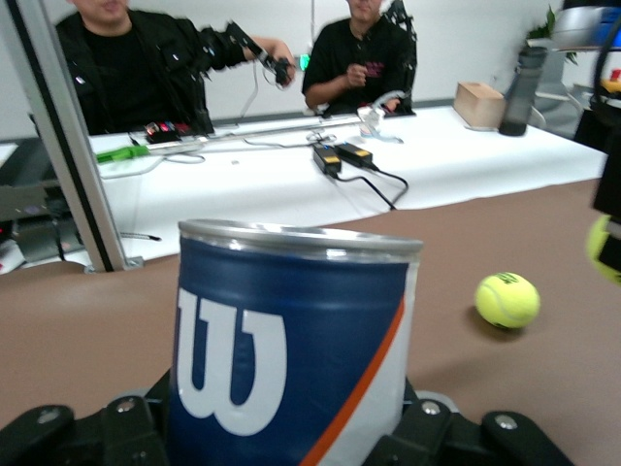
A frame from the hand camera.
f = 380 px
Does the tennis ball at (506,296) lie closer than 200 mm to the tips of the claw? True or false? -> False
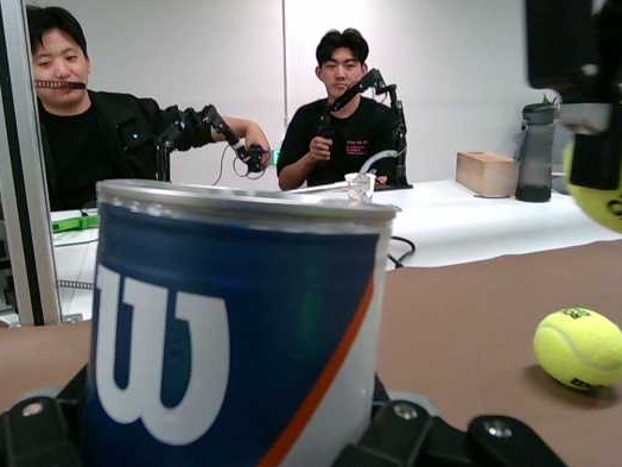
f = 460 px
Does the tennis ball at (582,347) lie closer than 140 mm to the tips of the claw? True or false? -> False
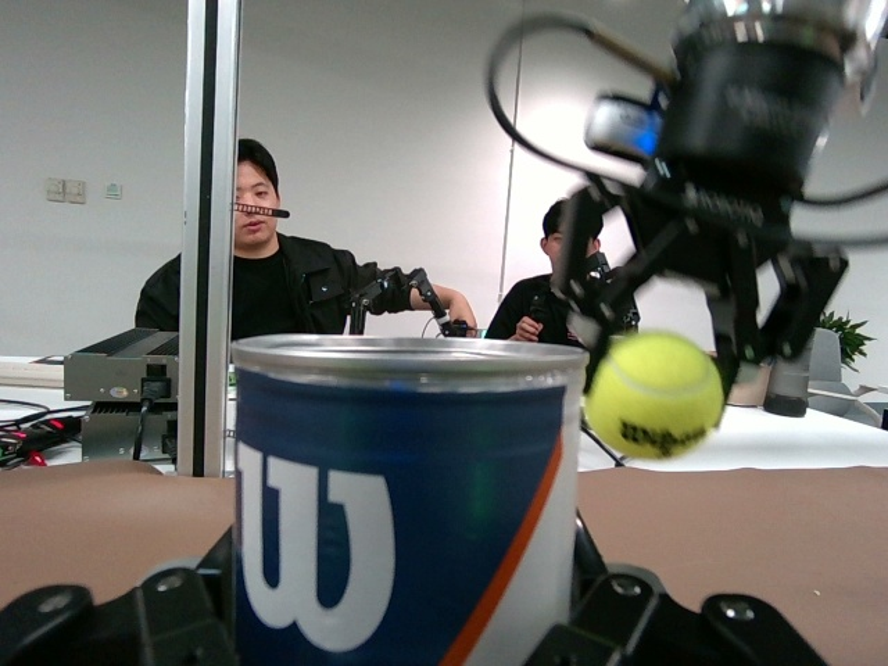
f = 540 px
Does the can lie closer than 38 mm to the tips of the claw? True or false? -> False
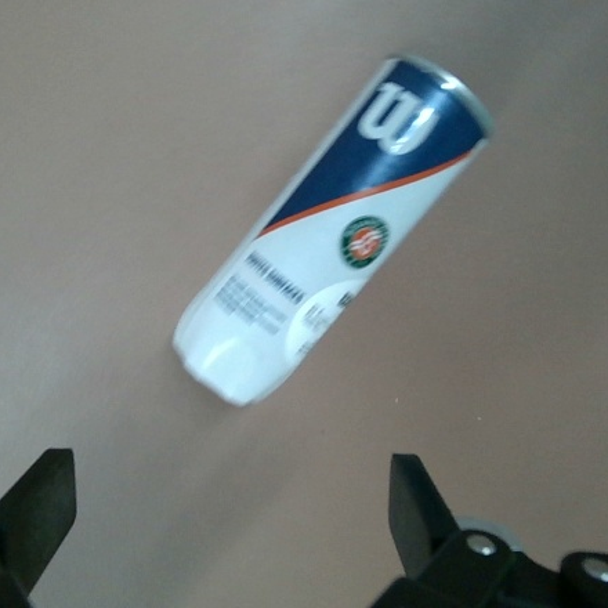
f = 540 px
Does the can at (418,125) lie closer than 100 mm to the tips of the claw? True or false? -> False
